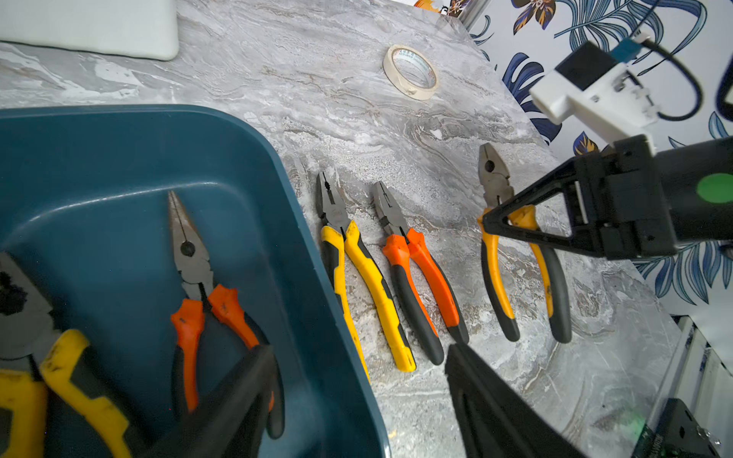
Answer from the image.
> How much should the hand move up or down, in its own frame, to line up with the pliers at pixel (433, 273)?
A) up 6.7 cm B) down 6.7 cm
B
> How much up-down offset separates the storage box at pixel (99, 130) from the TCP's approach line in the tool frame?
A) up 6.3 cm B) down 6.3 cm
A
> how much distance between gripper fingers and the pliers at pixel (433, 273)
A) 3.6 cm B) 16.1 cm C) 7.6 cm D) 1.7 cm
B
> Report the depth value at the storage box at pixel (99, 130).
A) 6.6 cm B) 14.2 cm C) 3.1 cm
B
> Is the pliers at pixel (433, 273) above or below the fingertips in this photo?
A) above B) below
A
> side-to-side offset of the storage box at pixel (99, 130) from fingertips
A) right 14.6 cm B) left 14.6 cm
B
